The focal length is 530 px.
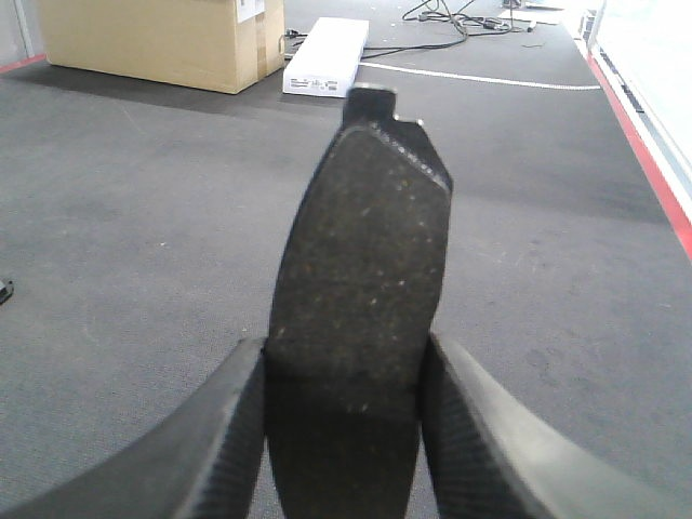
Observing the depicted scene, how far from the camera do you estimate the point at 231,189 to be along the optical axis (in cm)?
74.4

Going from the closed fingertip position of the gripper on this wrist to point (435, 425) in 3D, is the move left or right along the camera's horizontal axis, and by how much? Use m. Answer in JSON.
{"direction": "right", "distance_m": 0.019}

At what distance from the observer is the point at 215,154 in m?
0.843

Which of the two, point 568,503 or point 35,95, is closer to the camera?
point 568,503

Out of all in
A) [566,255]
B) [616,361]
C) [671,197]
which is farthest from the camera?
[671,197]

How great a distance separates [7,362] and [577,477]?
507mm

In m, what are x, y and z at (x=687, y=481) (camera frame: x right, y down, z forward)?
(0.250, 0.176, 0.391)

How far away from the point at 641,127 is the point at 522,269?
619mm

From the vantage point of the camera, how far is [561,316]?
545 millimetres

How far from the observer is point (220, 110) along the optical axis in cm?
100.7

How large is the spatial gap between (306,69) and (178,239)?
23.91 inches

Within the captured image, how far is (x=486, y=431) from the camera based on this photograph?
8.1 cm

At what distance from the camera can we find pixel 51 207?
677 mm

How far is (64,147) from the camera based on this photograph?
0.834 meters

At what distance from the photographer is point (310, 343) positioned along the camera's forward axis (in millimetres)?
120

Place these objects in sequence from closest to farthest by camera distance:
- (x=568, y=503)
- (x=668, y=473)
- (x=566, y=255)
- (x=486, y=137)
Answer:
(x=568, y=503), (x=668, y=473), (x=566, y=255), (x=486, y=137)

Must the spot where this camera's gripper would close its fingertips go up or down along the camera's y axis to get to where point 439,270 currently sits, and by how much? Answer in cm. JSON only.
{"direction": "up", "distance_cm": 2.4}

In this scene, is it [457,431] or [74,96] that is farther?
[74,96]

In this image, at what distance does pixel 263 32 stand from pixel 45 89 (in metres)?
0.446

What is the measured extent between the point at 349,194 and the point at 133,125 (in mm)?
904

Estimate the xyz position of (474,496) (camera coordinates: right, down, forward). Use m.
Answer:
(0.020, 0.040, 0.084)

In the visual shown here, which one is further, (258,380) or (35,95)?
(35,95)

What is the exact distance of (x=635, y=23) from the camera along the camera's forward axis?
1.274 m

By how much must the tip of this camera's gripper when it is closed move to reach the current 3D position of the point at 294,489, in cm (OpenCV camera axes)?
(-1.2, 3.1, 1.2)

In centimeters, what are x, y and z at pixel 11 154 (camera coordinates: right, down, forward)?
(-49.7, -13.2, 80.2)

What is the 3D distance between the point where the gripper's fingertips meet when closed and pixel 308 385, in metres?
0.009

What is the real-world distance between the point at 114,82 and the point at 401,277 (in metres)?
1.156
